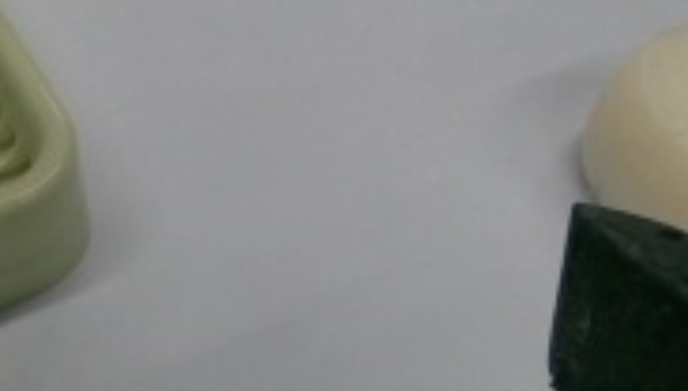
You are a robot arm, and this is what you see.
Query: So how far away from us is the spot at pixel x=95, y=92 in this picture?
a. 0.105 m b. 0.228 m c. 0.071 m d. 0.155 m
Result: b
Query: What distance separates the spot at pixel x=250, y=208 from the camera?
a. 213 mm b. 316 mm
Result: a
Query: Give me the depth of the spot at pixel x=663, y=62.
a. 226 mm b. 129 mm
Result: a
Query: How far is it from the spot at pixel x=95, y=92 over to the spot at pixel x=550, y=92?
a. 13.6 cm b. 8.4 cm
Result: a
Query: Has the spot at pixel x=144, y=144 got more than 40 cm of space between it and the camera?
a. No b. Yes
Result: a
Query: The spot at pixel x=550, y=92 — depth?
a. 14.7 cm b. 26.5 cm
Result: b
